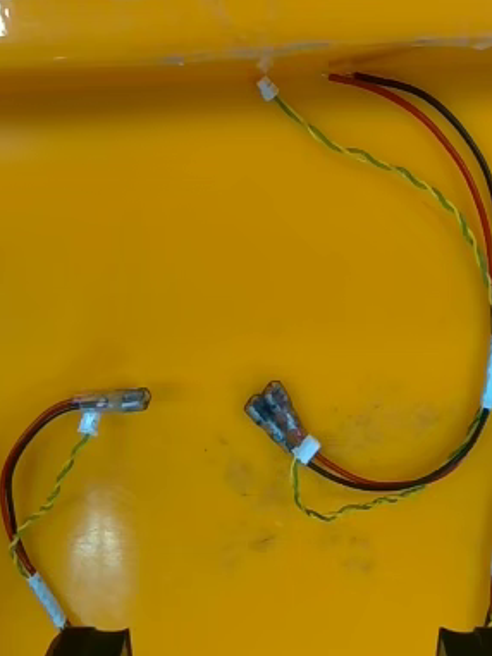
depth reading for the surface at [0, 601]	0.261 m.
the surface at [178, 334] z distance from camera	0.217 m.
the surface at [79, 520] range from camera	0.245 m.
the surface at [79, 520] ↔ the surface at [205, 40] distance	0.177 m.
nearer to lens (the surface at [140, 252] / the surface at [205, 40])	The surface at [205, 40].
